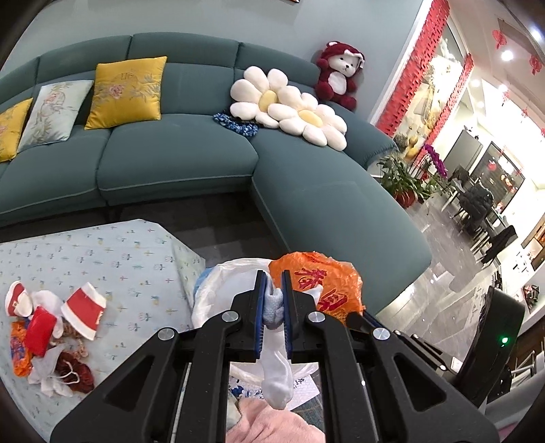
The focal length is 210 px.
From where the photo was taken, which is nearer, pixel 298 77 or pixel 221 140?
pixel 221 140

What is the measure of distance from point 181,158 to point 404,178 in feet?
5.56

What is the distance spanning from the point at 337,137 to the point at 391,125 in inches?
33.27

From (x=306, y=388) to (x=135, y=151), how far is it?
1.03m

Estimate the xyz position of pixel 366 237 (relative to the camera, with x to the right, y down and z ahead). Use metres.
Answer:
(0.332, 0.057, 0.696)

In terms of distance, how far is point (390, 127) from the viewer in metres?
1.56

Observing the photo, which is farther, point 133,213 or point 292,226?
point 133,213

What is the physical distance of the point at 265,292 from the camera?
0.11m

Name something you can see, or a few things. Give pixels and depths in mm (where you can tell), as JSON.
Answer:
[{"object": "red plush bear", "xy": [339, 76], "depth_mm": 1372}, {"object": "teal sofa", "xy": [176, 164], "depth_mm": 735}, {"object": "pale blue patterned cloth", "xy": [112, 256], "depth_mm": 342}, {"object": "red-and-white paper cup", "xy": [83, 309]}]

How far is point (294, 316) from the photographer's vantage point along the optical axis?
3.15 inches

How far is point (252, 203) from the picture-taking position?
1260 millimetres

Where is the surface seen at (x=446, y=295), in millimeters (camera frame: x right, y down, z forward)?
(1650, 712, 1393)

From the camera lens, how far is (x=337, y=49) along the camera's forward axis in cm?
120.2

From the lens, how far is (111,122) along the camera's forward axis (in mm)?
724

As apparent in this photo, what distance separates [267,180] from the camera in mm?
852

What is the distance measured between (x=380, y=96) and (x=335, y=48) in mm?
538

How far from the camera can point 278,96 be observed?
3.948 feet

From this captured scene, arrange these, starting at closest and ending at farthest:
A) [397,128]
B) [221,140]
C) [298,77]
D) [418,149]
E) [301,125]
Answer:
[221,140] < [301,125] < [298,77] < [397,128] < [418,149]
